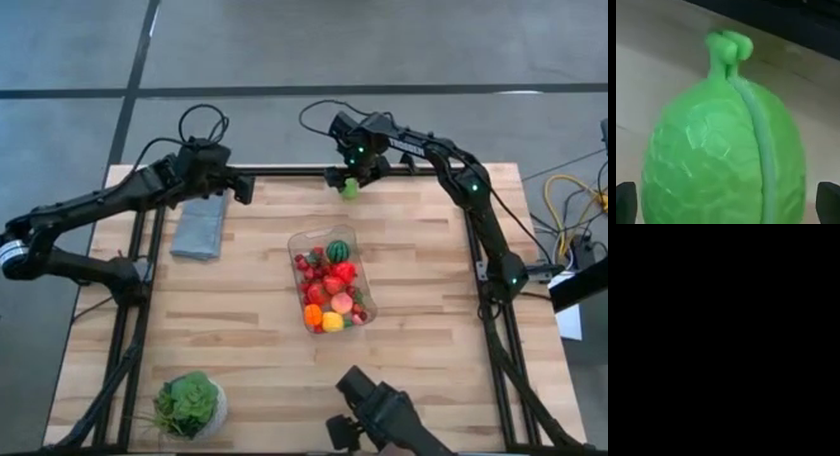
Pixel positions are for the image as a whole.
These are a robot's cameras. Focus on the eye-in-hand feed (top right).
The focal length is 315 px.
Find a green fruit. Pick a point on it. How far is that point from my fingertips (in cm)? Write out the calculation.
Where the fingertips would meet: at (736, 195), depth ≈ 10.9 cm
Green fruit: at (725, 201), depth ≈ 8.6 cm
Ahead = object depth - fingertip depth = 8.6 - 10.9 = -2.3 cm
Right of the fingertips ≈ -0.5 cm
Down from the fingertips ≈ -0.2 cm
Straight-line distance = √(ahead² + right² + down²) = √((-2.3)² + (-0.5)² + (-0.2)²) = 2.4 cm
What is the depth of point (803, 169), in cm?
9.8
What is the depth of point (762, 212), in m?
0.09
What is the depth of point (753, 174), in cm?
8.6
